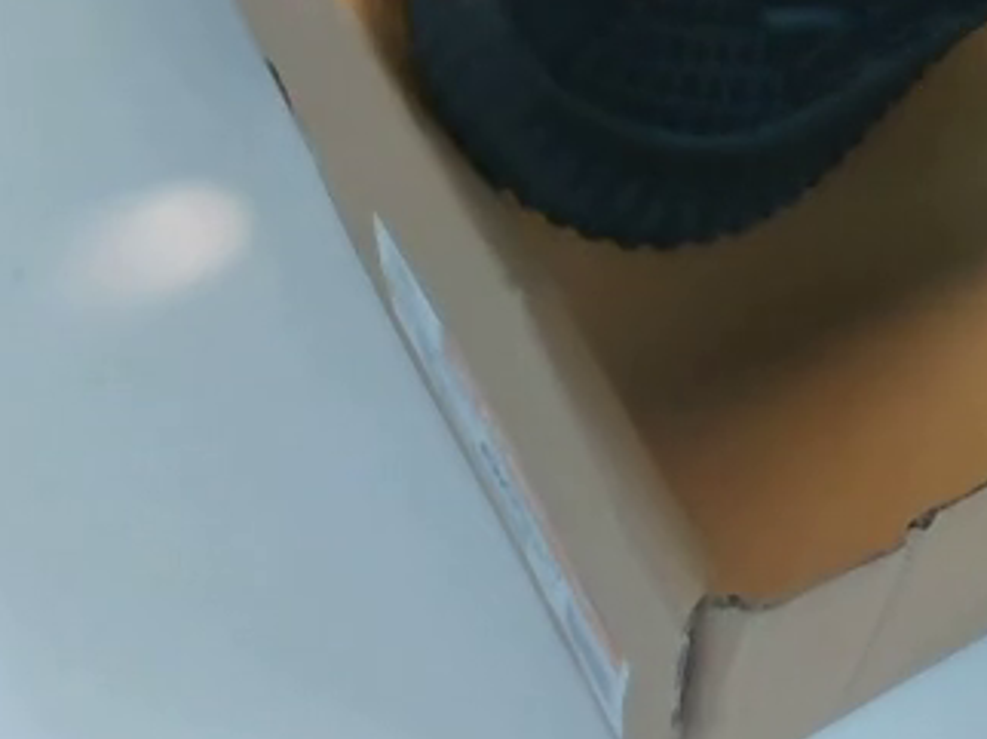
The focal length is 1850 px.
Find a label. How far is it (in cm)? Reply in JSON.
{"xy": [602, 666], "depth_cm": 36.7}
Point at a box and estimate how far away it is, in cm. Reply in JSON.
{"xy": [801, 452], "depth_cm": 42.7}
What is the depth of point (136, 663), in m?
0.39
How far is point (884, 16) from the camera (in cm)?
33.3
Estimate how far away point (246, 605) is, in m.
0.40
